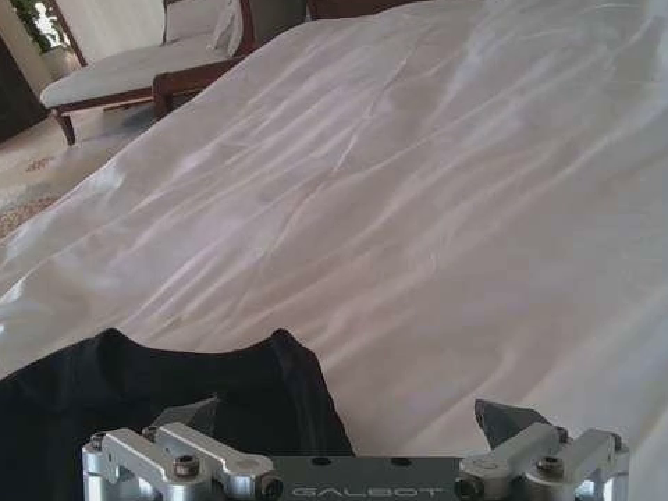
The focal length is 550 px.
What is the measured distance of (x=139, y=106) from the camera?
13.384 ft

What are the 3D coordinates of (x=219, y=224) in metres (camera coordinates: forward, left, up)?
(0.653, 0.137, 0.030)

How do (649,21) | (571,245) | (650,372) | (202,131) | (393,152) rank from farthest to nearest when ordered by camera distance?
(202,131) > (649,21) > (393,152) > (571,245) > (650,372)

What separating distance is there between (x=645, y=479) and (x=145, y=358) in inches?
12.19

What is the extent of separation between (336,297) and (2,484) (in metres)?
0.281

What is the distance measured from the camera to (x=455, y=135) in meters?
0.688

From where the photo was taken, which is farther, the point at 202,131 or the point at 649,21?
the point at 202,131

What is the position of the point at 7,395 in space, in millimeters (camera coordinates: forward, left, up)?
(367, 227, -101)

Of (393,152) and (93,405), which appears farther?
(393,152)

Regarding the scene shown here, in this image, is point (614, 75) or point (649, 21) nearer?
point (614, 75)

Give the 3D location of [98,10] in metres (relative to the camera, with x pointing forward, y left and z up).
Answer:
(3.920, 1.676, 1.705)

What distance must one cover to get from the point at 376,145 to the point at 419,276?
296 millimetres

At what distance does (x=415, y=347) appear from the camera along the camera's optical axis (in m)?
0.406

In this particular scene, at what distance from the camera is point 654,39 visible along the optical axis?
78.0 centimetres

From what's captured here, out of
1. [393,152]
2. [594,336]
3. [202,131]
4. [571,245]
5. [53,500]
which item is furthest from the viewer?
[202,131]

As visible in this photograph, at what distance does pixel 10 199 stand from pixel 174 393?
330.3 cm

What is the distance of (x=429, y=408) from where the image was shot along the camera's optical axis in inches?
14.08

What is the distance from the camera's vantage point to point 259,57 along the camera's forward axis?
1.315 metres

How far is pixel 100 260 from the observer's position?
0.642 m

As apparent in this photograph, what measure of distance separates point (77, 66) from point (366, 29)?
4.393 m

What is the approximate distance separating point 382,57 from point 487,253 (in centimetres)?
67.6

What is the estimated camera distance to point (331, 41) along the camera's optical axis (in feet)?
4.143

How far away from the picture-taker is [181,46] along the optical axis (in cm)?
346.9
